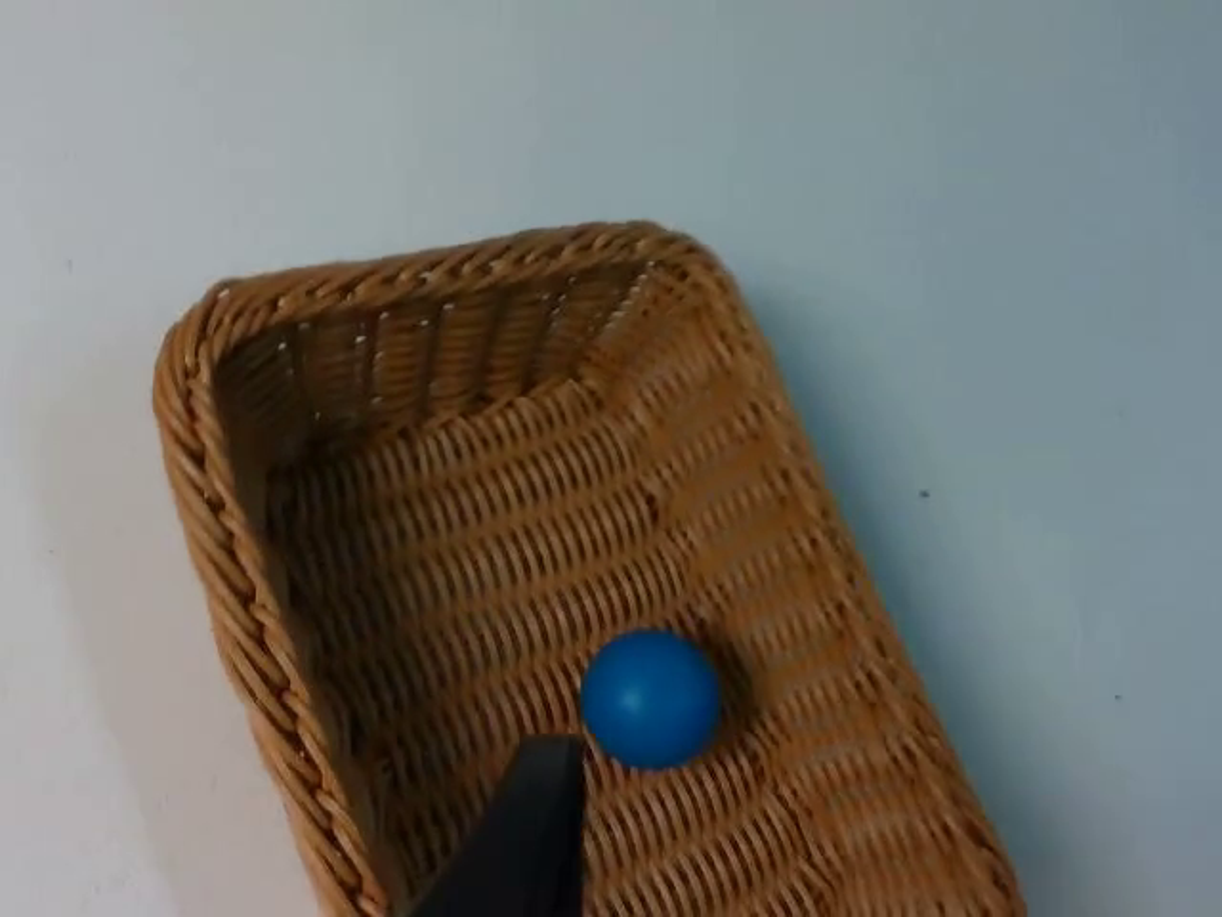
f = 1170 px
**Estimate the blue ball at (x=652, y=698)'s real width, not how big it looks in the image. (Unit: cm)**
4.4

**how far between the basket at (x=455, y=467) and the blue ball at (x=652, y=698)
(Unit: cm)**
10.6

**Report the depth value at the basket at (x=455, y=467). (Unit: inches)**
15.8

